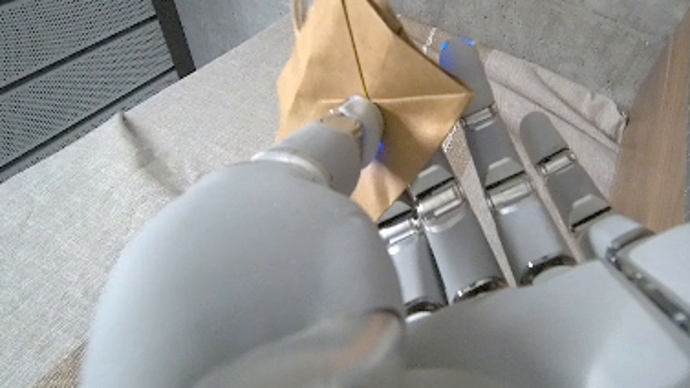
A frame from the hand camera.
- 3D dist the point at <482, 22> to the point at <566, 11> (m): 0.206
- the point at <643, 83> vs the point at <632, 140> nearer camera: point at <632, 140>
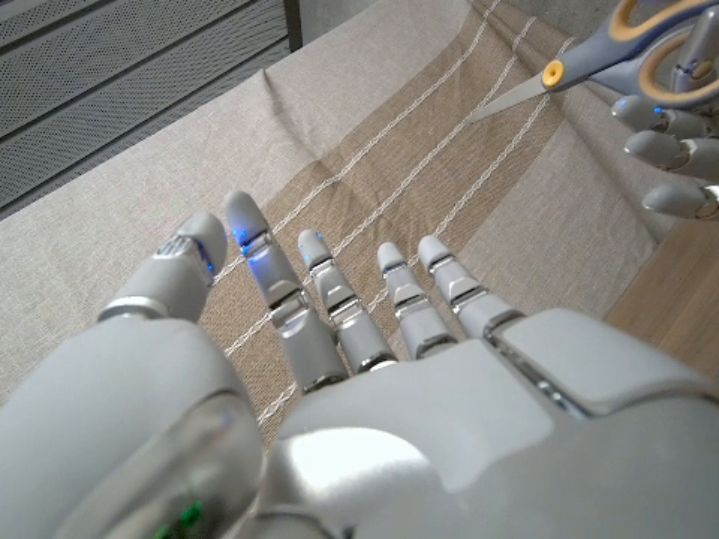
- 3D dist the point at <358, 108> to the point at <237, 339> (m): 0.515
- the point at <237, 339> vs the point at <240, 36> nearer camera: point at <237, 339>
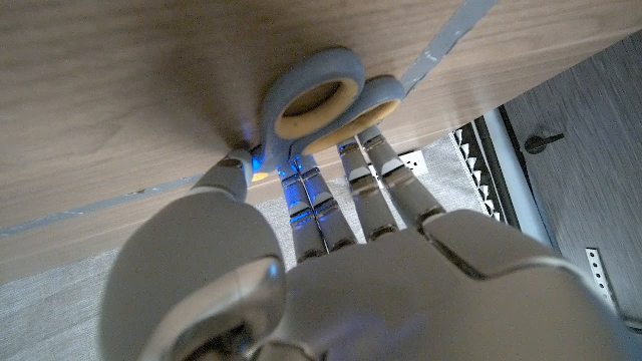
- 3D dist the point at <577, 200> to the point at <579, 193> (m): 0.031
